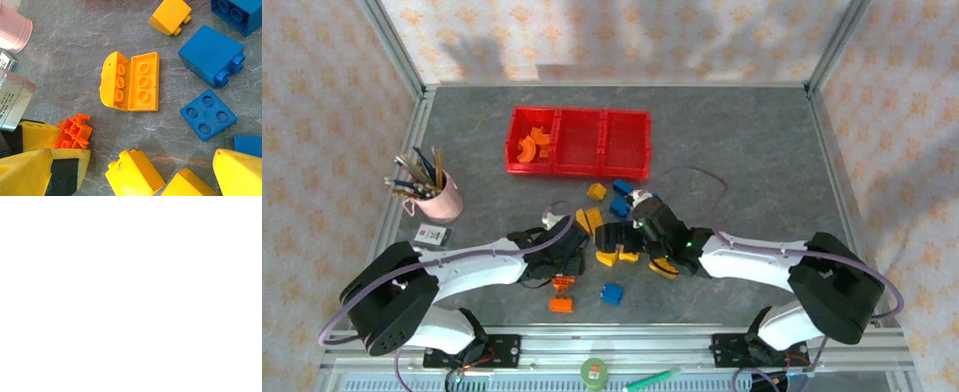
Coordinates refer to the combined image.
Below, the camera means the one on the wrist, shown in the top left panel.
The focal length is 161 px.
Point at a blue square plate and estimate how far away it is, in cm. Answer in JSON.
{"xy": [208, 115], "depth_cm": 12.7}
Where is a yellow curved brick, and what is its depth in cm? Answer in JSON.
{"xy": [111, 81], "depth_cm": 17.2}
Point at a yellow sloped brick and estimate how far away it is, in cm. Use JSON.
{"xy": [169, 16], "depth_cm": 16.6}
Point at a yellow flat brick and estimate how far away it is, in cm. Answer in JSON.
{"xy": [143, 81], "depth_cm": 17.7}
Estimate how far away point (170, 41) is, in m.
0.183
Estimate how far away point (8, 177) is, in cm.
6.3
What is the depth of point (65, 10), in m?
0.318
